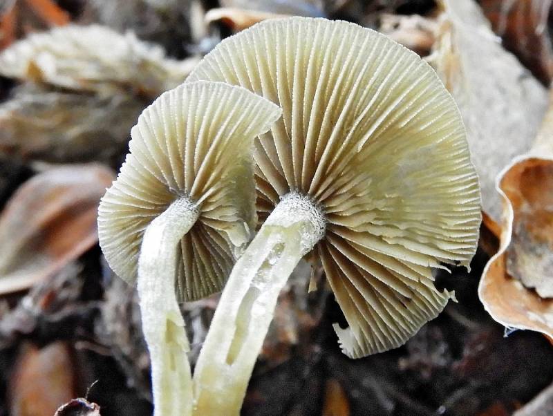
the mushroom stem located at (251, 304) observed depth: 4 inches
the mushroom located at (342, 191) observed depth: 4 inches
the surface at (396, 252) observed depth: 4 inches
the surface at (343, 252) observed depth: 4 inches
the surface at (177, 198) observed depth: 4 inches
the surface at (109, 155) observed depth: 6 inches
